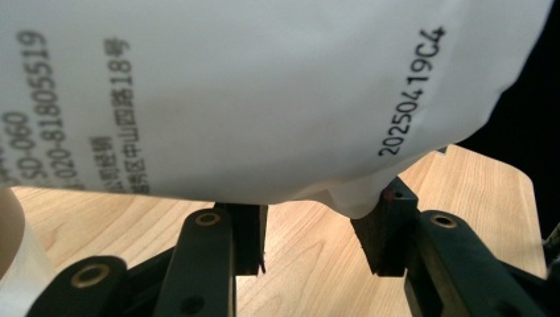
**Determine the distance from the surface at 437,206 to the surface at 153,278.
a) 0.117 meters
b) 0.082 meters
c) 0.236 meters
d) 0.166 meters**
c) 0.236 meters

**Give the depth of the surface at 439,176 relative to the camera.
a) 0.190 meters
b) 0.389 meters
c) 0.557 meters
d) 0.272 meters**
d) 0.272 meters

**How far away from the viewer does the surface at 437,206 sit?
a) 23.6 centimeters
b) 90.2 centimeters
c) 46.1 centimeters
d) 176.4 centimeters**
a) 23.6 centimeters

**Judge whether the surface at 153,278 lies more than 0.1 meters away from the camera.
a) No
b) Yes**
a) No

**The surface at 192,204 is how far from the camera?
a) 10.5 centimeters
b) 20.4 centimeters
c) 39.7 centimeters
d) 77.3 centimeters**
b) 20.4 centimeters

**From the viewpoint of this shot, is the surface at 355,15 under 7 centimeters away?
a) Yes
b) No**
a) Yes

